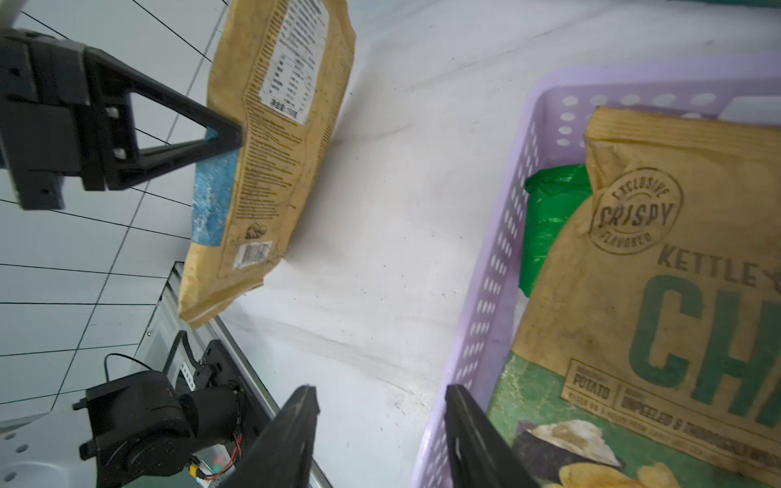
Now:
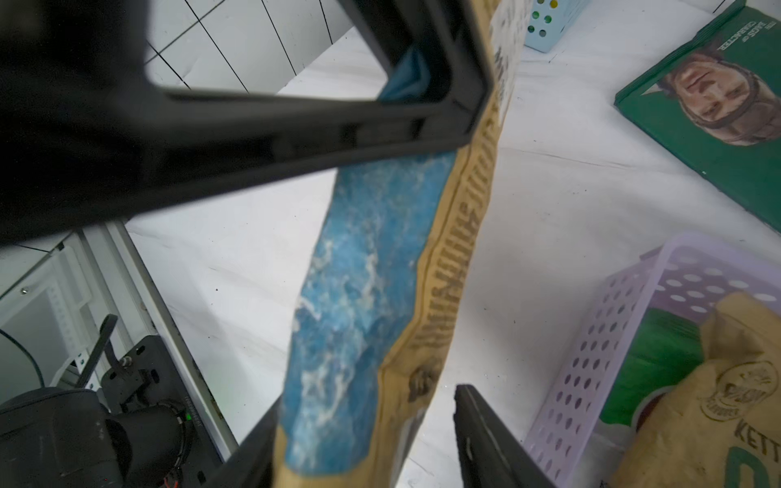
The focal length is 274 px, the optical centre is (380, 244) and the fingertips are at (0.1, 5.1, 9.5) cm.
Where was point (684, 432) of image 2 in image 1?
[581, 276]
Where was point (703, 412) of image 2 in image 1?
[603, 249]
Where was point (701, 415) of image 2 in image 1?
[601, 254]
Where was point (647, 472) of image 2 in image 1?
[537, 324]
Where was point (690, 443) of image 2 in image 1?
[593, 285]
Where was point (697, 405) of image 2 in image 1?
[586, 243]
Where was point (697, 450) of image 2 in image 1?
[604, 291]
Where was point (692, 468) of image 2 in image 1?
[599, 310]
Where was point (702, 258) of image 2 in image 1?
[579, 91]
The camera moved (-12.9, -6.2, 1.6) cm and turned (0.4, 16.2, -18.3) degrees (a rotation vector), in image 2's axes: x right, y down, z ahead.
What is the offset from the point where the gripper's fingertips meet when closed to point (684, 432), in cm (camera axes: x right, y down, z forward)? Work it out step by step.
In image 1: (581, 276)
Lens distortion: small
With the camera's turn undone = (581, 276) rotated by (-0.4, -16.2, 18.3) degrees = (465, 315)
Parallax in x = 465 - 684 = -219 px
Pixels from centre = 465 - 380 = 85 px
Depth = (focal length * move right - pixels from centre * move ahead) / parallax = (274 * (-12.9) - 85 * 1.6) / (-219) = (-3534.6 - 136) / (-219) = -3670.6 / (-219) = 16.8 cm
Right of the camera: about 18.7 cm
Down from the camera: about 10.8 cm
From the fingertips = (right, down, depth) - fingertips = (18.7, 10.8, 16.8) - (0.1, 5.1, 9.5) = (18.6, 5.7, 7.3) cm
Between the fingers? no
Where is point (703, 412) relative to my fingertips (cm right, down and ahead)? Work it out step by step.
In image 1: (603, 249)
Lens distortion: small
With the camera's turn undone = (603, 249) rotated by (-0.4, -16.2, 18.3) degrees = (487, 298)
Parallax in x = 487 - 703 = -216 px
Pixels from centre = 487 - 380 = 107 px
Depth = (focal length * move right - pixels from centre * move ahead) / parallax = (274 * (-12.9) - 107 * 1.6) / (-216) = (-3534.6 - 171.2) / (-216) = -3705.8 / (-216) = 17.2 cm
Right of the camera: about 20.4 cm
Down from the camera: about 9.9 cm
From the fingertips = (right, down, depth) - fingertips = (20.4, 9.9, 17.2) - (0.1, 5.1, 9.5) = (20.3, 4.8, 7.7) cm
Between the fingers? no
